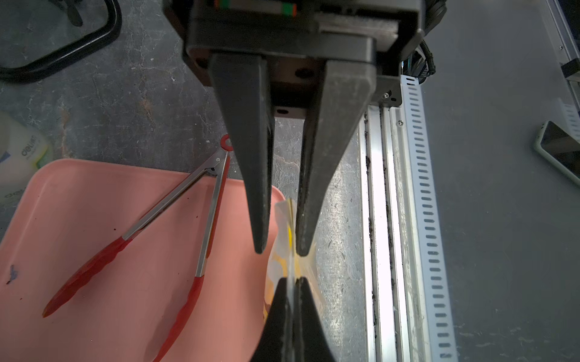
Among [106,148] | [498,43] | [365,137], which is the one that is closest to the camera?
[106,148]

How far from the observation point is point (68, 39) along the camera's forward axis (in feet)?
1.001

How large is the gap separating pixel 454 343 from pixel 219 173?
379mm

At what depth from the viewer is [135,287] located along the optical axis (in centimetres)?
23.4

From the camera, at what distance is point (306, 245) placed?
0.096 m

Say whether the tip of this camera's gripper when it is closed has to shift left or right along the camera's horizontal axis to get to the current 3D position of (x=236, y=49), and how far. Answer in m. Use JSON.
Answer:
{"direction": "left", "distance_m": 0.020}

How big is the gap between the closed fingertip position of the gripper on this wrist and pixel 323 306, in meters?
0.203

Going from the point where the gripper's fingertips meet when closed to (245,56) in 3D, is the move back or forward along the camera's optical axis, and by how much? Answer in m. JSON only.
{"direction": "back", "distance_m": 0.022}

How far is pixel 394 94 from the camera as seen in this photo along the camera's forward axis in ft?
1.187

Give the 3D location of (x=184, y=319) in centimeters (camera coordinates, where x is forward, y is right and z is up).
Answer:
(22.2, -11.8, -14.9)

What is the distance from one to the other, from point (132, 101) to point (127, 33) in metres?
0.119

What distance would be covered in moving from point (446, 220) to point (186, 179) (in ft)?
1.270

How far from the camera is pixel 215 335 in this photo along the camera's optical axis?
234 mm

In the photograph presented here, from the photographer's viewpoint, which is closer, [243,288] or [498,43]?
[243,288]

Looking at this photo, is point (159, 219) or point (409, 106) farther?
point (409, 106)

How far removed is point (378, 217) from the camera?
12.10 inches

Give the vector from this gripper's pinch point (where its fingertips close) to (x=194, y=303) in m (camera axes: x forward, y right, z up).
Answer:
(0.131, -0.110, -0.084)

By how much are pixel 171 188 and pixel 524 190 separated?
0.580 m

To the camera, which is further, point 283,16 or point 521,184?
point 521,184

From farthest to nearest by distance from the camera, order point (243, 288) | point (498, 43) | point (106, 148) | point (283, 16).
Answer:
point (498, 43), point (106, 148), point (243, 288), point (283, 16)

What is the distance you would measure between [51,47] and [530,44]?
94.3cm

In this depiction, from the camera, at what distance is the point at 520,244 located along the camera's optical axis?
12.94 inches

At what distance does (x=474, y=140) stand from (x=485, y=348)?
1.009 ft

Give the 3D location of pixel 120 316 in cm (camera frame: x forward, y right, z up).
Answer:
(22.5, -19.0, -14.7)

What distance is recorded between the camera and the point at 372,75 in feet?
0.254

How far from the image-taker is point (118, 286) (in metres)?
0.232

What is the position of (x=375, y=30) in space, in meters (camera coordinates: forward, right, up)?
(0.079, 0.032, 0.053)
